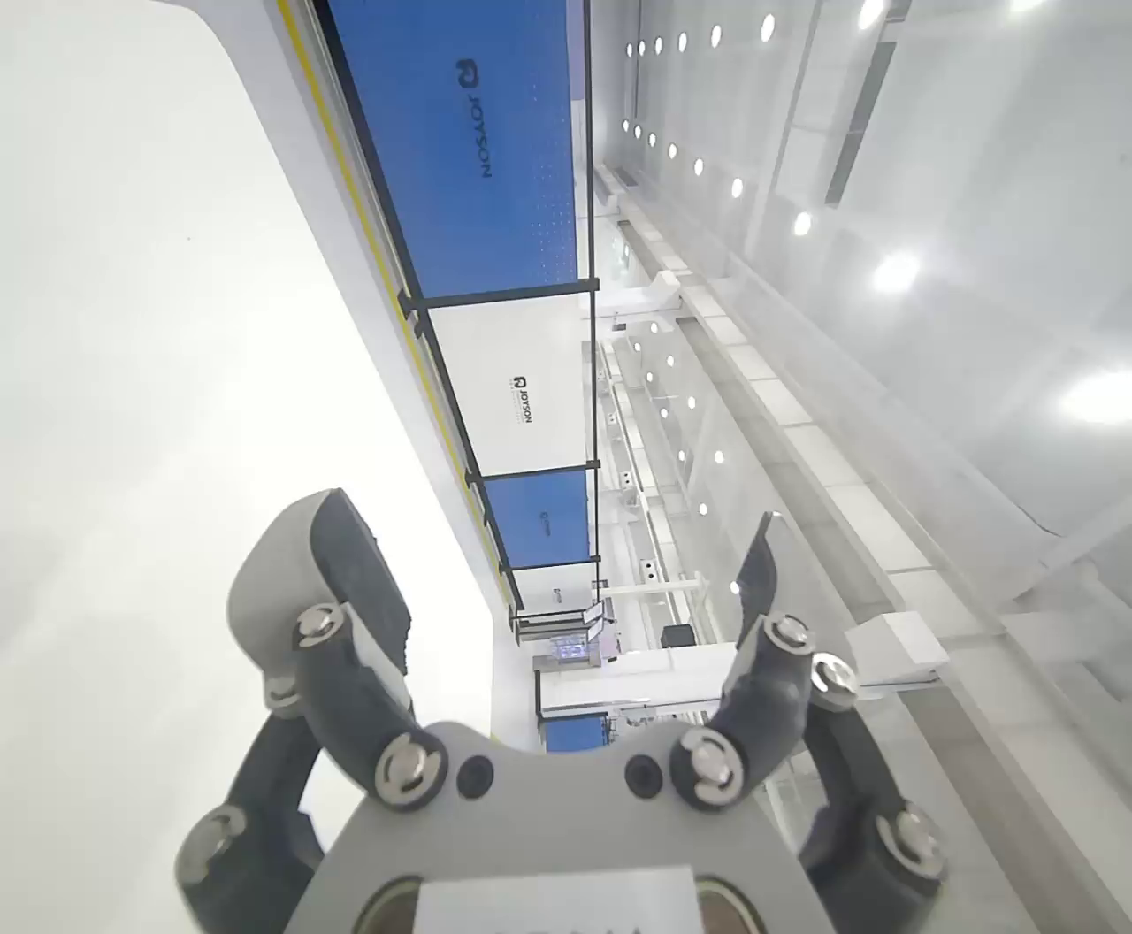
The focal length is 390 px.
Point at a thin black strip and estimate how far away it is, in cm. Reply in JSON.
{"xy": [579, 287], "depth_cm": 175.4}
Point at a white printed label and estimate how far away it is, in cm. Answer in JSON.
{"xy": [638, 899], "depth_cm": 4.9}
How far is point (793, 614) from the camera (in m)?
0.09
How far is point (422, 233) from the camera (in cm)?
159.8
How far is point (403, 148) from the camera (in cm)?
140.6
